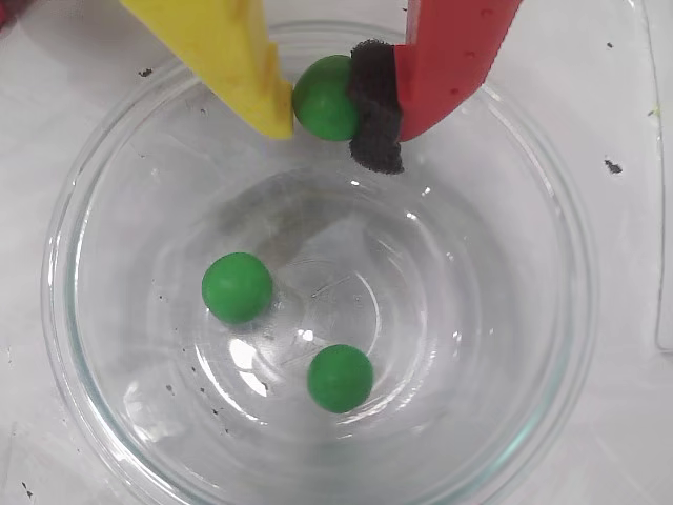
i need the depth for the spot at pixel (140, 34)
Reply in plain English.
About 0.138 meters from the camera.
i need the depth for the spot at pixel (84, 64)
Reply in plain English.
About 0.143 meters from the camera.
